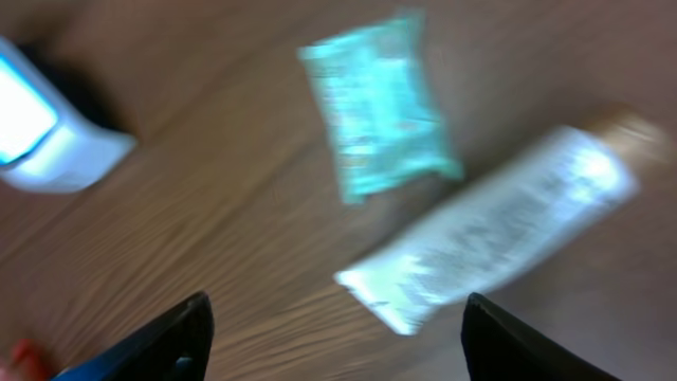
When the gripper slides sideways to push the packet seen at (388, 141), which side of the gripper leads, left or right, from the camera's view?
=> right
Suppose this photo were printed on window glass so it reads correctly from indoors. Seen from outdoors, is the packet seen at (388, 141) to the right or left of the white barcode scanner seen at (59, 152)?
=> left
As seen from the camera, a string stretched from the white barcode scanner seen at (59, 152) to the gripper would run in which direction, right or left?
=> right
